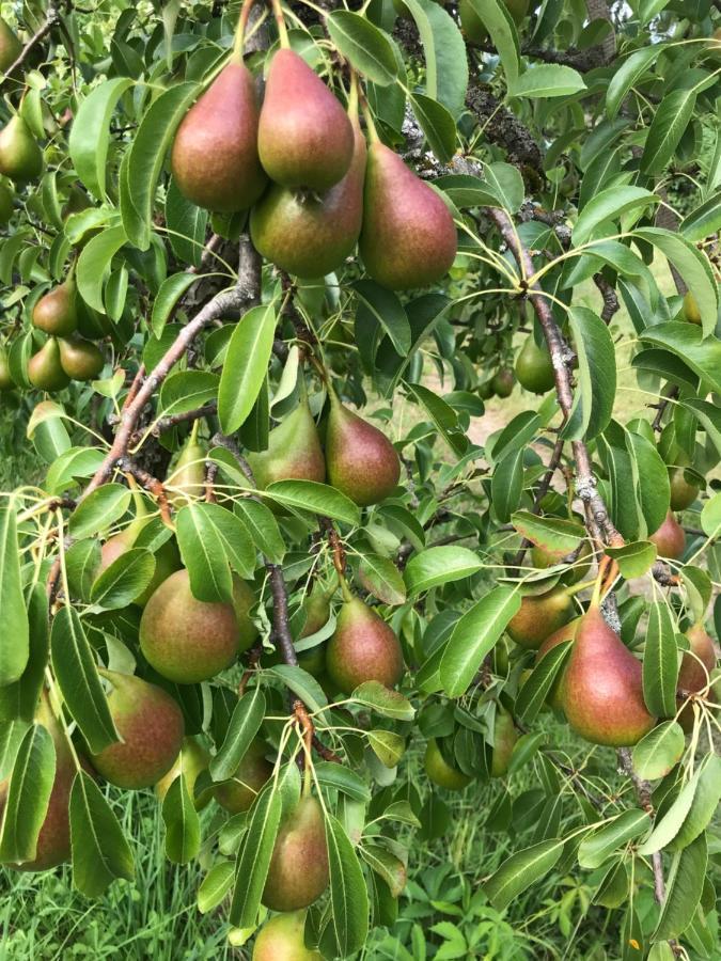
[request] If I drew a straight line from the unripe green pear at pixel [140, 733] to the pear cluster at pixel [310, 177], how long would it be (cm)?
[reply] About 31.1 cm.
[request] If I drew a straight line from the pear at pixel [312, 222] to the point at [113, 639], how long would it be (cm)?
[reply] About 26.8 cm.
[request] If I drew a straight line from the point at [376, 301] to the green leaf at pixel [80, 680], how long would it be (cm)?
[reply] About 31.5 cm.
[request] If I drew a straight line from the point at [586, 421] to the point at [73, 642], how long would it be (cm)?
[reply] About 32.2 cm.
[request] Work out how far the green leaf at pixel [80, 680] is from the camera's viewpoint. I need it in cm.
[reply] About 59.8 cm.
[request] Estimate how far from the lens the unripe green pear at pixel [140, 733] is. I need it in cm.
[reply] About 65.7 cm.
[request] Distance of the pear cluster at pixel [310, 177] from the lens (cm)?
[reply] About 61.2 cm.
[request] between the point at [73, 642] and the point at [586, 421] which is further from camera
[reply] The point at [586, 421].
